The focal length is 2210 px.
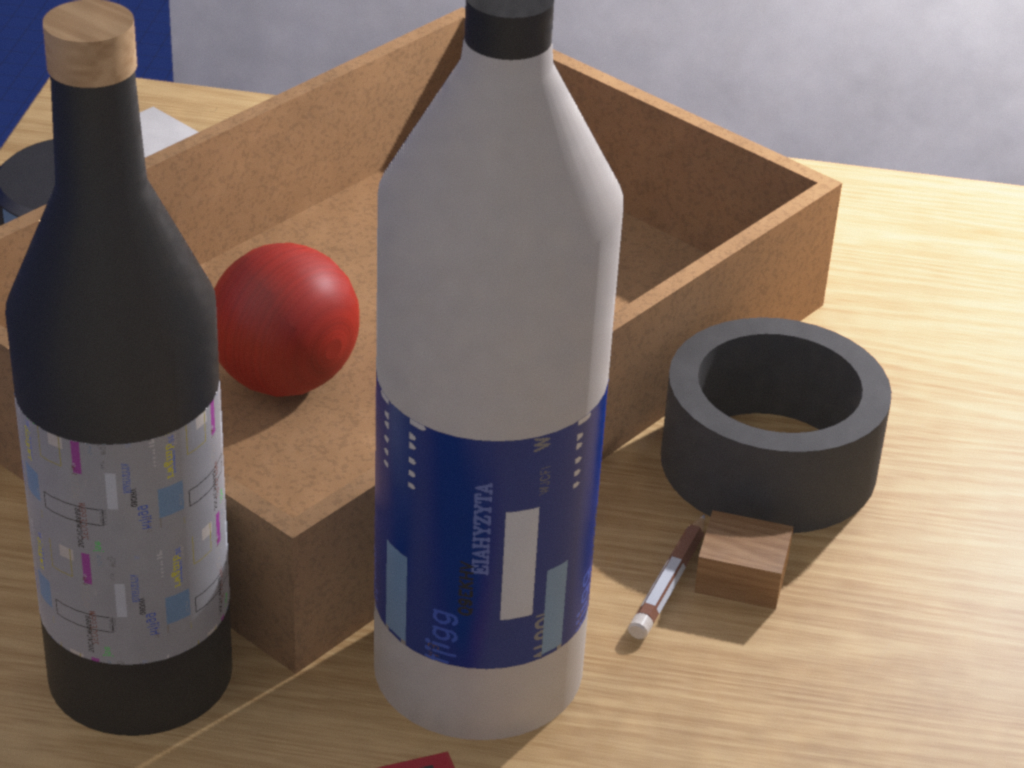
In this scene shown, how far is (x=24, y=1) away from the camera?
2921 mm

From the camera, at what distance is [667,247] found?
1185mm

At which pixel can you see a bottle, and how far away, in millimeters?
(118, 410), 789 millimeters

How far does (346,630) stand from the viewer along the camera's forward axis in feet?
3.068

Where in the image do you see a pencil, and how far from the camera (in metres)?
(667,580), 0.964 metres

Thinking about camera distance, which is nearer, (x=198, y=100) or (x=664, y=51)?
(x=198, y=100)

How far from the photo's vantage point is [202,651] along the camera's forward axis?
879 millimetres

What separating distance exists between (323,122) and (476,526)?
1.348 ft

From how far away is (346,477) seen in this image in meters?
1.019

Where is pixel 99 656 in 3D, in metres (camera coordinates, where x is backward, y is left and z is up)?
(-0.863, 0.161, -0.106)

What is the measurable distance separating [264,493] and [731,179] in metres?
0.308

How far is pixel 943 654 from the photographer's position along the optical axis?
0.946 m

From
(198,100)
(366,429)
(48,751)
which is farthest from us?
(198,100)

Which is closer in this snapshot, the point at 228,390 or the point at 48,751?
the point at 48,751

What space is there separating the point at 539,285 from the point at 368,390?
0.322 metres

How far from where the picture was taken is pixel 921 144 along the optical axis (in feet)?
5.069

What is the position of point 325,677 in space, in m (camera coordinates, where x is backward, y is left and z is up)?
(-0.919, 0.078, -0.122)

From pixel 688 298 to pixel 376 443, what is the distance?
9.46 inches

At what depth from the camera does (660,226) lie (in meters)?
1.197
